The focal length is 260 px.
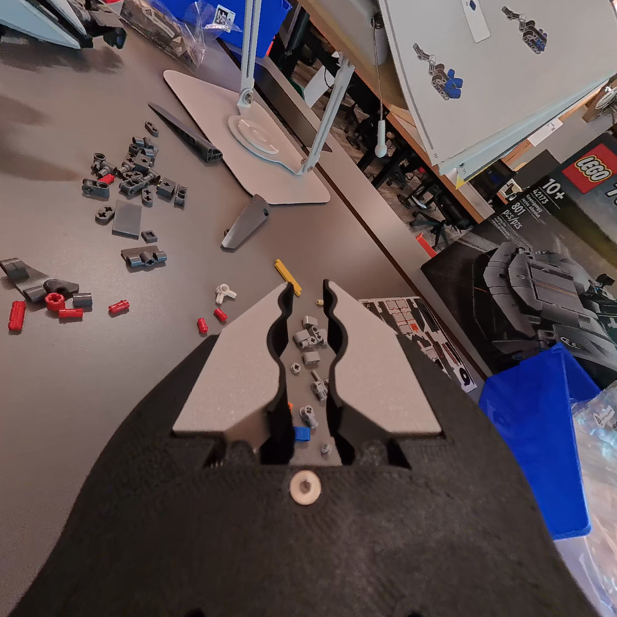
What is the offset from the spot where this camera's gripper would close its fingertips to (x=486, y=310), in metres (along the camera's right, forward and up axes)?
(0.283, 0.261, -0.018)

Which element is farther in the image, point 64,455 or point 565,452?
point 565,452

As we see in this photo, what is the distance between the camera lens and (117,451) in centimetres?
5.8

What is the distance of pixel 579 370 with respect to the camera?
0.329 meters

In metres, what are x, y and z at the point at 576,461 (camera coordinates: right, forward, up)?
(0.181, 0.175, -0.103)

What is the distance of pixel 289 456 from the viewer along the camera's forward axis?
17.2cm

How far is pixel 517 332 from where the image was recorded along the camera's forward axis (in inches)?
15.26

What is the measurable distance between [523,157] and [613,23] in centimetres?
658.0

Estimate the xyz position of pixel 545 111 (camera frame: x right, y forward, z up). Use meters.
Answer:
(0.208, 0.227, 0.173)

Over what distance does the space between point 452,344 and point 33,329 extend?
0.445m

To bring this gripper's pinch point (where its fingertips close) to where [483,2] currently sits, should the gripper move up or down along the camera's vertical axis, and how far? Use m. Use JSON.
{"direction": "up", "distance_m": 0.237}

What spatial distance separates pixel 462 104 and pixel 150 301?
0.290 metres

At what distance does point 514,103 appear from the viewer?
0.222 metres

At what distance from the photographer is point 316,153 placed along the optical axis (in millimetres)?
347

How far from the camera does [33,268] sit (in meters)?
0.147

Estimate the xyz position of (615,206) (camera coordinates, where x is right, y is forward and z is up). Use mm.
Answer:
(361, 304, 119)

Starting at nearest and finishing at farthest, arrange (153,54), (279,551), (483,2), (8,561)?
1. (279,551)
2. (8,561)
3. (483,2)
4. (153,54)

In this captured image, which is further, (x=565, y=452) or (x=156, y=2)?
(x=156, y=2)

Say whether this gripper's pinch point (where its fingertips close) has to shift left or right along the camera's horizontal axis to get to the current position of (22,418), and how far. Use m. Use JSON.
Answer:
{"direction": "left", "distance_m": 0.129}

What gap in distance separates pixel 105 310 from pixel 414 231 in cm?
332.9

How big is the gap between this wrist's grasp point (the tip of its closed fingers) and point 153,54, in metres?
0.416

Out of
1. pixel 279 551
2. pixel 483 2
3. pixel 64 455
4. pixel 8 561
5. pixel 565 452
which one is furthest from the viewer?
pixel 483 2

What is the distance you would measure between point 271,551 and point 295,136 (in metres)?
0.558

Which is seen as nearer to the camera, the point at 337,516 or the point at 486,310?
the point at 337,516

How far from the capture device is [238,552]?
0.136 feet

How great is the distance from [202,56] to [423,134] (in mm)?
381

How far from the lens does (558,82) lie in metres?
0.226
